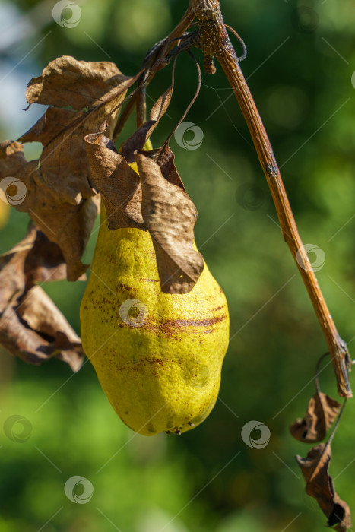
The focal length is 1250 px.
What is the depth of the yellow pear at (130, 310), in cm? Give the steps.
Endpoints: (147, 231), (147, 435)
Actual size ≈ 8.7 cm
Size in the image = 435 - 231 = 204 px
Distance from the camera = focal length * actual size / size in the image = 1250 * 8.7 / 204 = 53.3 cm
